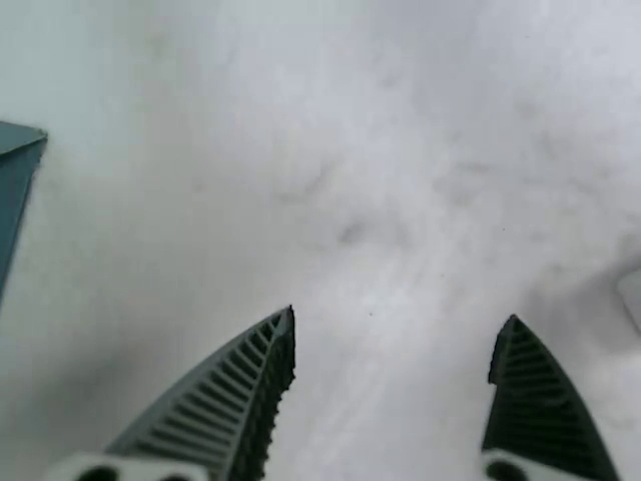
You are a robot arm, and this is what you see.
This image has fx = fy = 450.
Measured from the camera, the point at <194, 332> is 5.9 in away.
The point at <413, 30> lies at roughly 6.1 in from the camera.
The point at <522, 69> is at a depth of 6.1 in.
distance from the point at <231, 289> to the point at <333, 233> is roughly 1.5 in
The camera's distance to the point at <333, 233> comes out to 6.0 in.
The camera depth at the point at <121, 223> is 6.1 in.
